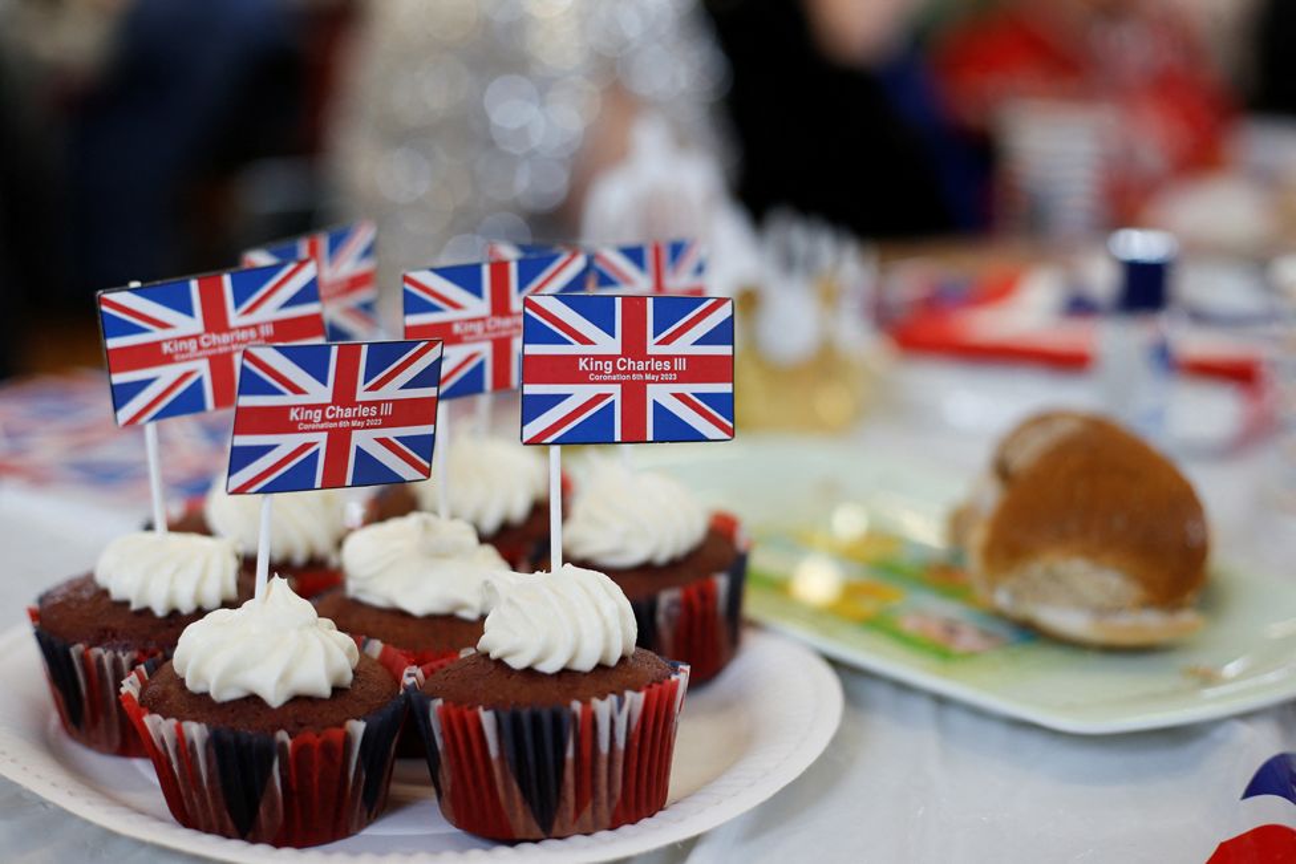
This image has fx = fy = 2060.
From this photo, how wide is the chocolate cupcake at (550, 714)? Reply in plain English.
Answer: Somewhere near 0.073 m.
Estimate the white plastic flag stick at (153, 462)'s real width, not how big it looks in the image. Reply in plain English.
Answer: Somewhere near 0.003 m.
Tell me the width of the cupcake at (270, 723) in the real world. Reply in plain English.
Answer: Around 0.071 m across.
How wide does the bread roll at (1085, 534) measure? Reply in plain English.
Answer: It measures about 0.079 m.
is the cupcake liner at (272, 770) over 0.08 m wide
True or false?
Answer: False.
Estimate the distance from the camera to the red white and blue cupcake liner at (553, 761). Reply in plain English.
Answer: The red white and blue cupcake liner at (553, 761) sits about 0.527 m away.
Please tell me the depth of the white plastic flag stick at (153, 462) as seen from the camera. Reply in plain English.
Answer: It's 0.591 m away.
